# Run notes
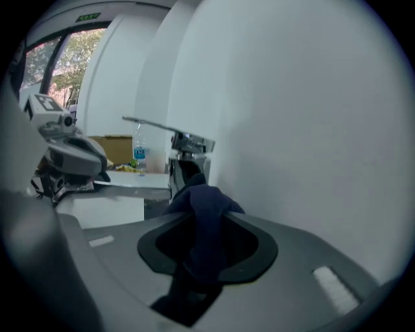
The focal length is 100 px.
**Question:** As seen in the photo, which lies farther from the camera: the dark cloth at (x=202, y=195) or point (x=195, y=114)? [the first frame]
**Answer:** point (x=195, y=114)

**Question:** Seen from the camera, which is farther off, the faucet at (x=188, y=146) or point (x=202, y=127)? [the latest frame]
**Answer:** point (x=202, y=127)

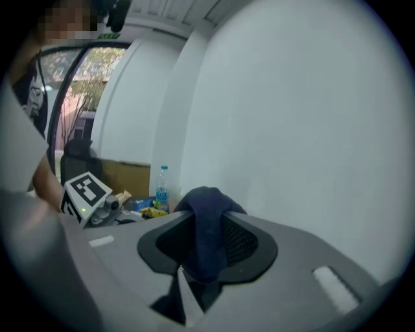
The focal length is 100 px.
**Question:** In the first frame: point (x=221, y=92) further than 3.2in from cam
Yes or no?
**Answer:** yes

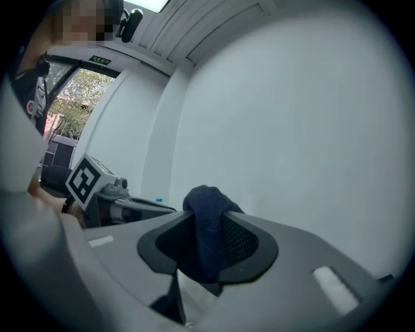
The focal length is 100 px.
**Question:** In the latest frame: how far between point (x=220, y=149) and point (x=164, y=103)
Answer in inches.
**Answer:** 28.7

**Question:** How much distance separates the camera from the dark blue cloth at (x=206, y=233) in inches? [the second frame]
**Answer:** 3.7

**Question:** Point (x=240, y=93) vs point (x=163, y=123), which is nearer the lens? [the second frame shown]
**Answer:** point (x=240, y=93)

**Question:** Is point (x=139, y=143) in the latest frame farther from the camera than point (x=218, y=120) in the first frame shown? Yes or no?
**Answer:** yes

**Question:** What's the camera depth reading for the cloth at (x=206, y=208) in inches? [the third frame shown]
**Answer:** 4.0

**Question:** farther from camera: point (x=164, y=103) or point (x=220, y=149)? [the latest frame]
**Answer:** point (x=164, y=103)

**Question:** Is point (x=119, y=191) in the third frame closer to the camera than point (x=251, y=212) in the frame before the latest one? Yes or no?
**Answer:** yes

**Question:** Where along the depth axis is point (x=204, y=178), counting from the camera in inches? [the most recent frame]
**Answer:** 17.4

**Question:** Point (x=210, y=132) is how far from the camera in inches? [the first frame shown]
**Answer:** 7.4

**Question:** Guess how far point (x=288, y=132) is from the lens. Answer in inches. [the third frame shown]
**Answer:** 8.8

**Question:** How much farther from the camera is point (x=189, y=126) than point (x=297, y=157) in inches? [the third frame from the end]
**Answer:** 7.9

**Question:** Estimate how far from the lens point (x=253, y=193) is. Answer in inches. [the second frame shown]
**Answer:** 7.9

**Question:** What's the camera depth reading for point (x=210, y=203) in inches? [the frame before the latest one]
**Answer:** 4.0

